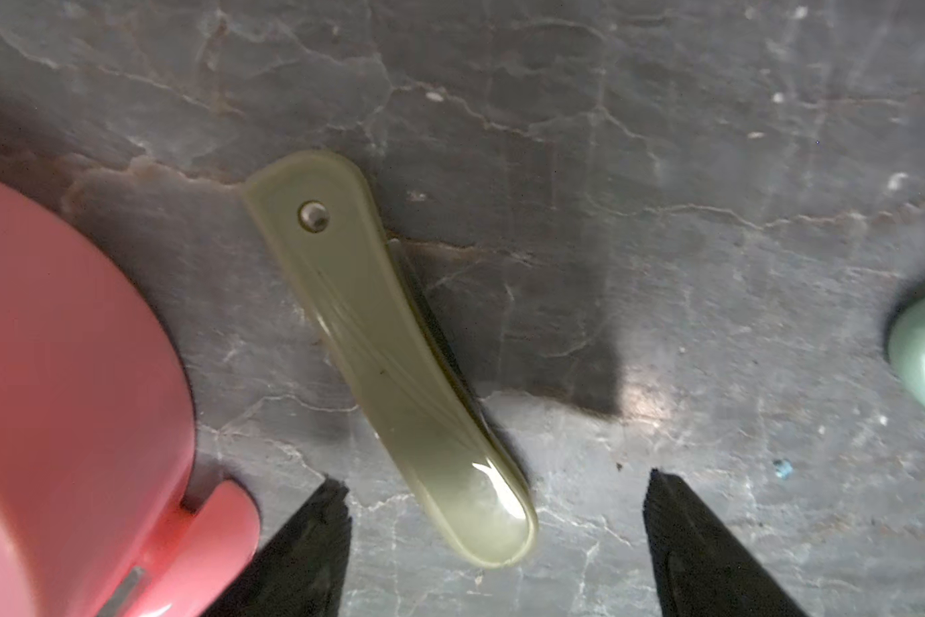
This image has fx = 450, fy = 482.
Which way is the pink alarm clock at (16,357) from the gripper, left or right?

left

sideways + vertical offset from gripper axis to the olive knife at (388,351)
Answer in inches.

0.9 left and 1.2 up

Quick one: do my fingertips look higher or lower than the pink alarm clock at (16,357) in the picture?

lower

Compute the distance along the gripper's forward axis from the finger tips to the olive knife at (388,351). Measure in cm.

1.2

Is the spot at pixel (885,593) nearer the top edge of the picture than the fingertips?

no

